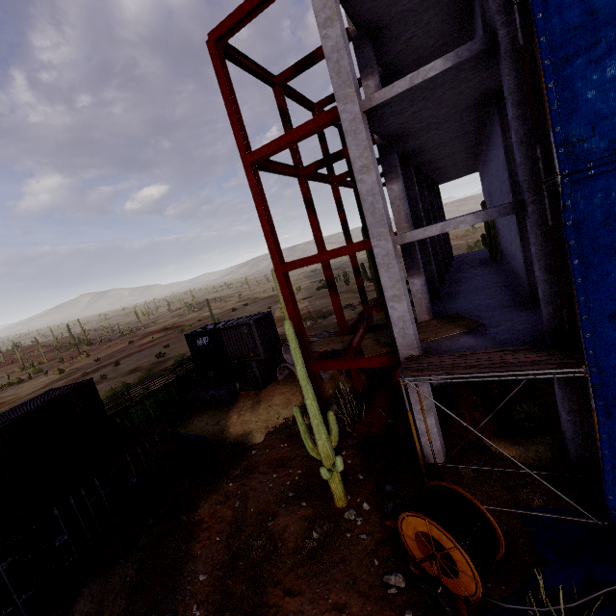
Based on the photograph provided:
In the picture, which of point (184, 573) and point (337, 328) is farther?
point (337, 328)

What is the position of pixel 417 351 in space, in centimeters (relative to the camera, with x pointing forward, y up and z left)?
(986, -140, -350)

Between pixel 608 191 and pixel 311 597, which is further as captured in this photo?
pixel 311 597

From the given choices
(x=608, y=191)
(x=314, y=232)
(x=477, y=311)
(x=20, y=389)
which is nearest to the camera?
(x=608, y=191)

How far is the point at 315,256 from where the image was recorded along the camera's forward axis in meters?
10.7

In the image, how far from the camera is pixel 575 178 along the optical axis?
19.0 feet

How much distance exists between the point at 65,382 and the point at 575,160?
75.2 metres

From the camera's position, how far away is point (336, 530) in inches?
359

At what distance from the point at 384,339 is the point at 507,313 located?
15.5ft

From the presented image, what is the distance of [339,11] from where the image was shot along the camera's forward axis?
8.65 metres

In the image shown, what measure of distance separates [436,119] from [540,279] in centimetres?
743

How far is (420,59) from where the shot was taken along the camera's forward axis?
1482 centimetres

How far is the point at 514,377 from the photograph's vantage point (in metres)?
7.24

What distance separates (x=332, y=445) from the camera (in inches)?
385

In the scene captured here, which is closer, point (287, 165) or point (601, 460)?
point (601, 460)

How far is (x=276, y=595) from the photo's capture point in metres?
7.75

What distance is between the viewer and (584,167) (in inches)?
224

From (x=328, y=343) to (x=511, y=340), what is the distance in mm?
6965

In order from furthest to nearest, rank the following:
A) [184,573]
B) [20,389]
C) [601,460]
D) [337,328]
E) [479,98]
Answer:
[20,389], [337,328], [479,98], [184,573], [601,460]

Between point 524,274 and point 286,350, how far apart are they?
1393 centimetres

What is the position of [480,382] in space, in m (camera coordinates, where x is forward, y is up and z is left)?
(13.08, -3.17, -7.34)

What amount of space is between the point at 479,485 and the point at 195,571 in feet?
28.9

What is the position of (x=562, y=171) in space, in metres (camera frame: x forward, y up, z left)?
(5.85, 2.59, -4.84)
